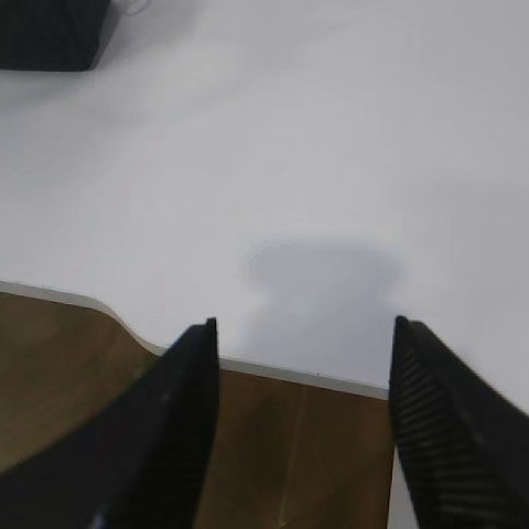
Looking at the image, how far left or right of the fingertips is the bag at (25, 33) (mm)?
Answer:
Estimate: 221 millimetres left.
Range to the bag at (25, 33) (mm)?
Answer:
It's 449 millimetres away.
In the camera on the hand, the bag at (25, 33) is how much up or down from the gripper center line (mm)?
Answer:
46 millimetres up in the wrist view.
